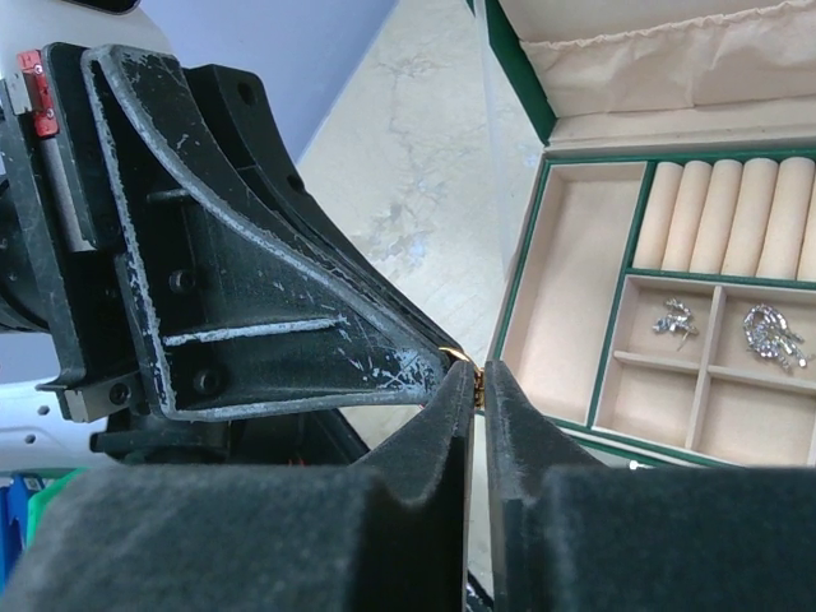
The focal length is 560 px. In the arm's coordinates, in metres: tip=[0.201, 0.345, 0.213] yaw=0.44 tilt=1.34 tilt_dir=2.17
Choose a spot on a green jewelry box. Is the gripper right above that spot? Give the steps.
Green jewelry box: at (663, 400)
Where the gripper would land: (651, 443)
Offset right in the picture ≈ 0.004 m
Offset up in the picture ≈ 0.022 m
Picture right, in the arm's axes = (cos(yaw), sin(yaw)) = (cos(0.44), sin(0.44)) = (0.905, 0.426)
Picture up, in the arm's axes = (-sin(yaw), cos(yaw)) = (-0.426, 0.905)
Move = offset right × picture right + offset up × picture up = 0.004 × (0.905, 0.426) + 0.022 × (-0.426, 0.905) = (-0.006, 0.022) m
Target = tip + move = (0.201, 0.345) + (-0.006, 0.022) = (0.195, 0.367) m
Distance to move = √((-0.006)² + 0.022²) = 0.023 m
Lined up (within 0.02 m)? 0.023 ≥ 0.02, so no
